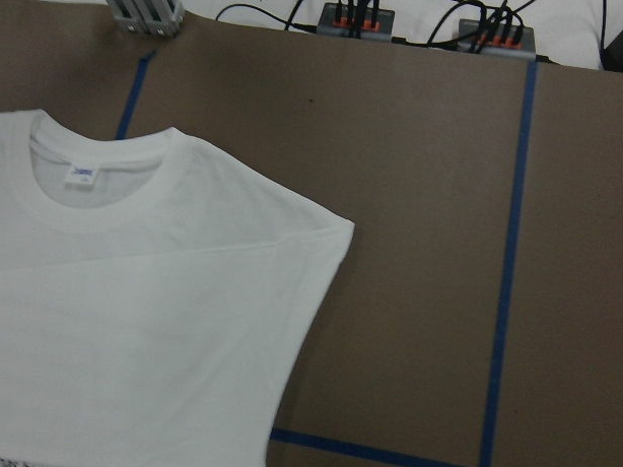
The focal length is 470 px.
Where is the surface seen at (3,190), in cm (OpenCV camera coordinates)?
(-31.0, -4.3, 46.9)

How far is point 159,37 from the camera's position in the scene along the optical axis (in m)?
0.51

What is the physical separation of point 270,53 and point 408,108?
157 millimetres

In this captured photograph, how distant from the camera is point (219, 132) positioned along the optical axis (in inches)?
18.79

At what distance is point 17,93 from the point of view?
0.50 meters

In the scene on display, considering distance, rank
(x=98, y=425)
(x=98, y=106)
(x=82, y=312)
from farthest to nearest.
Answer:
(x=98, y=106) → (x=82, y=312) → (x=98, y=425)

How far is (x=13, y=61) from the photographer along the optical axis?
1.663 feet

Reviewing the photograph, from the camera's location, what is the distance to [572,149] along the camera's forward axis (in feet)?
1.50

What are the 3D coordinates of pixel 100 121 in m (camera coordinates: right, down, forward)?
(-0.218, -0.116, 0.485)

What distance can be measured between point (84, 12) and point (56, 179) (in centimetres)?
19.7

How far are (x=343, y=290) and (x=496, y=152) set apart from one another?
0.20 metres

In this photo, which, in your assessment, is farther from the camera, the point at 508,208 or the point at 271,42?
the point at 271,42

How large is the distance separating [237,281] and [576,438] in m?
0.32

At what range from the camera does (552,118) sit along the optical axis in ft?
1.53

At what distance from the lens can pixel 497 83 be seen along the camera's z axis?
0.48 meters

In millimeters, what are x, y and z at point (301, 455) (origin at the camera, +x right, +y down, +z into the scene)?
(-8, 188, 398)

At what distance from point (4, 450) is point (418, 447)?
1.173ft

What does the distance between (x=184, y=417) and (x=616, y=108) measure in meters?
0.51

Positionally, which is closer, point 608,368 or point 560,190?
point 608,368

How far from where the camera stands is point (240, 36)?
19.82 inches

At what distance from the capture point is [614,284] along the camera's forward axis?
0.42m

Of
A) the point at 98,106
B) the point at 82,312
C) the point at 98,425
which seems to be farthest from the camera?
the point at 98,106

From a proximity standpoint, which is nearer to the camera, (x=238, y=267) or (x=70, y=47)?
(x=238, y=267)
